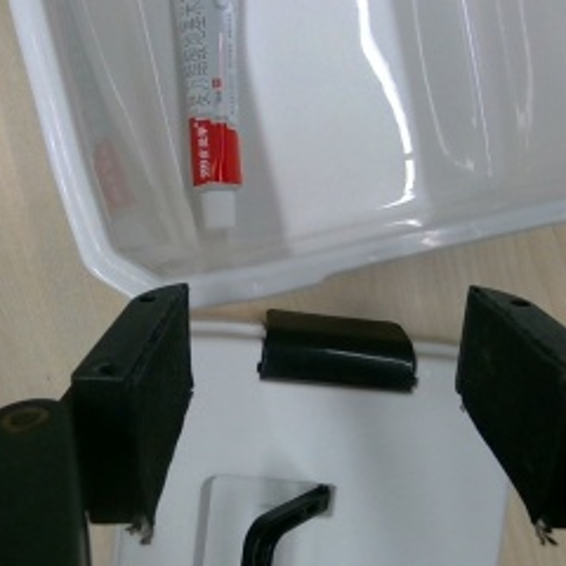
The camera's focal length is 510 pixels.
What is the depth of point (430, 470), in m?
0.230
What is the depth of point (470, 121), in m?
0.248
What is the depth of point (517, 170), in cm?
25.2
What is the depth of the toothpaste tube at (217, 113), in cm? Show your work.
True size ≈ 2.1 cm
Opposite edges: (187, 115), (236, 113)
Size in pixels = √((236 − 187)² + (115 − 113)²) = 49 px
Distance = focal length × true size ÷ size in pixels = 510 × 2.1 ÷ 49 = 21.9 cm
